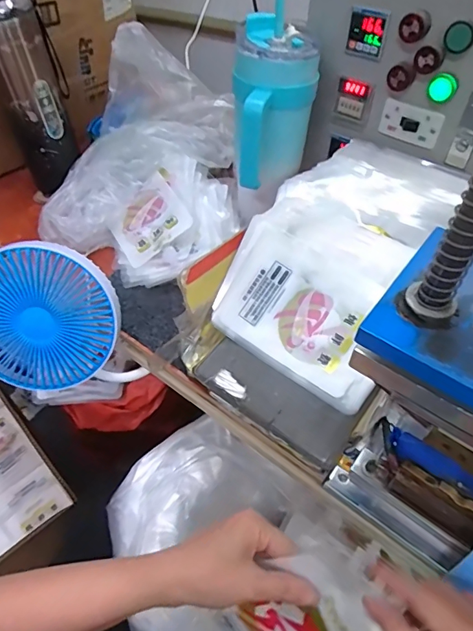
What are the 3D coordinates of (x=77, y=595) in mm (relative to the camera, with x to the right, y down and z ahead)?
(-111, 194, 302)

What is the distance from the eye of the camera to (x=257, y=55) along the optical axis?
1.631ft

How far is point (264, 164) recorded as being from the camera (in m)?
0.566

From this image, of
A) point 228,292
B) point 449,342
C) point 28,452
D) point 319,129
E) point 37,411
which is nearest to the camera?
point 449,342

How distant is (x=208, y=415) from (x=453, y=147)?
456 mm

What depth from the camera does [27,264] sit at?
0.445m

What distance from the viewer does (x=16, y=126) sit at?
2.233 feet

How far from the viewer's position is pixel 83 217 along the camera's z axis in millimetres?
592

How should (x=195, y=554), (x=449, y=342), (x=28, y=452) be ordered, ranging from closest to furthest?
(x=449, y=342) < (x=195, y=554) < (x=28, y=452)

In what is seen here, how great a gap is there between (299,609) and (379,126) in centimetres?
54.4

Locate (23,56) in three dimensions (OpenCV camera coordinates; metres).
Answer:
(-0.298, -0.362, 0.603)

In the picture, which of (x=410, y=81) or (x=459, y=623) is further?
(x=410, y=81)

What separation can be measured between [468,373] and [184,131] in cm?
56.3

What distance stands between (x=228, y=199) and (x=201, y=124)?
137 millimetres

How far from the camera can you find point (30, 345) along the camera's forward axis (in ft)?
1.566

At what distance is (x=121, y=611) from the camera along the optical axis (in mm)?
307

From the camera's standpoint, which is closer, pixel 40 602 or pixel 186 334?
pixel 40 602

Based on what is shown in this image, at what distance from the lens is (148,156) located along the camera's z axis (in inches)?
23.99

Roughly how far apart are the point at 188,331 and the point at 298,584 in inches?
10.66

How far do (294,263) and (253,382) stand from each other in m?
0.144

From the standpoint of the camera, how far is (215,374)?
0.470 metres

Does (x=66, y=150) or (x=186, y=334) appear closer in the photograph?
(x=186, y=334)

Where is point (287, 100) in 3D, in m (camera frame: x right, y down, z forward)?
(0.061, -0.258, 0.520)
